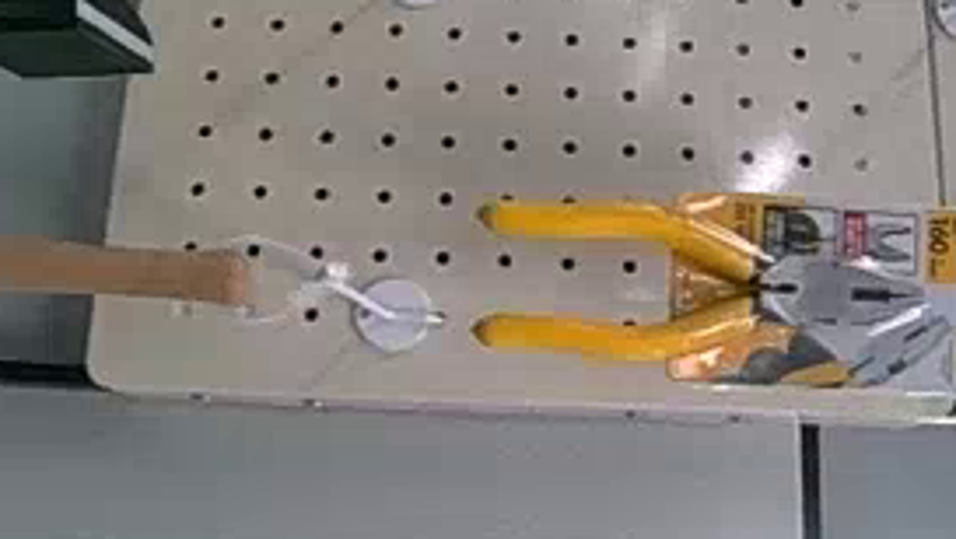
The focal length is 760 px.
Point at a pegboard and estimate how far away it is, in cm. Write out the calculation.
Pixel: (663, 54)
Endpoints: (120, 166), (933, 166)
Size in the image = 933 - 120 = 813 px
Actual size ≈ 39.1 cm
Depth = focal length · actual size / size in the image = 760 · 39.1 / 813 = 36.6 cm
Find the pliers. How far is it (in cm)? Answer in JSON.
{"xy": [803, 292], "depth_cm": 26.4}
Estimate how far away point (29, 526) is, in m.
0.35
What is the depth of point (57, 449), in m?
0.35
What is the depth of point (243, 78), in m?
0.36
